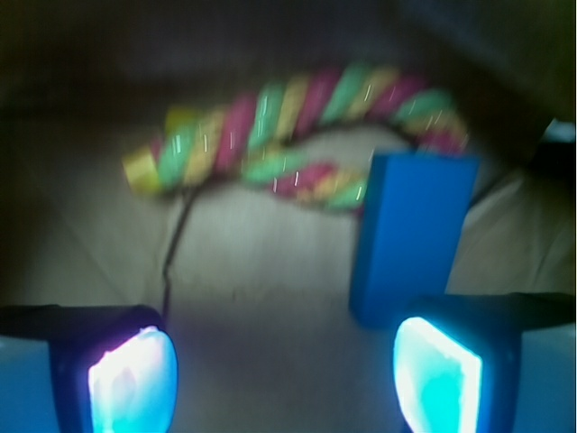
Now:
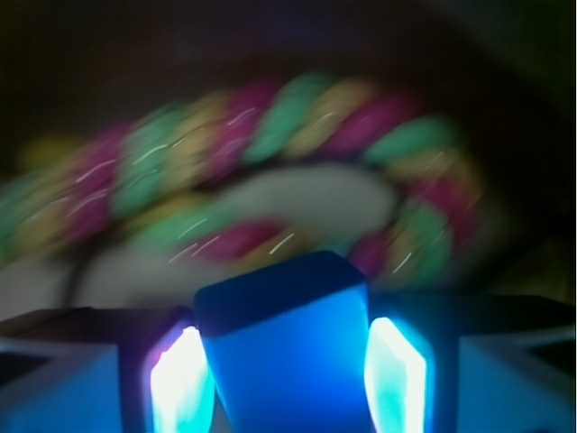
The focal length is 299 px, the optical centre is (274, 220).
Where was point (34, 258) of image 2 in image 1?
[160, 200]
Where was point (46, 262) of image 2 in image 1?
[167, 198]
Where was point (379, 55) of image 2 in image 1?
[399, 52]
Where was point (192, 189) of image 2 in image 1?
[283, 141]
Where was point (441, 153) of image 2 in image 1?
[441, 112]
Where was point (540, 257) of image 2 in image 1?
[515, 186]
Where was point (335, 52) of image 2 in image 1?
[373, 51]
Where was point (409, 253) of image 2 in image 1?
hidden
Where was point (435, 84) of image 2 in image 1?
[434, 69]
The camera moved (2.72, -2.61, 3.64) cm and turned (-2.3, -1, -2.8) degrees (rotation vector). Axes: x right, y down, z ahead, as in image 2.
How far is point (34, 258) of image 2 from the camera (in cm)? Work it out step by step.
Match in image 1: (160, 200)
Lens distortion: too large to triangulate
Depth ~ 8.2 cm
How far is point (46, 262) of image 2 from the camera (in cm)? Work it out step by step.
Match in image 1: (167, 198)
Lens distortion: too large to triangulate
Depth ~ 8.3 cm
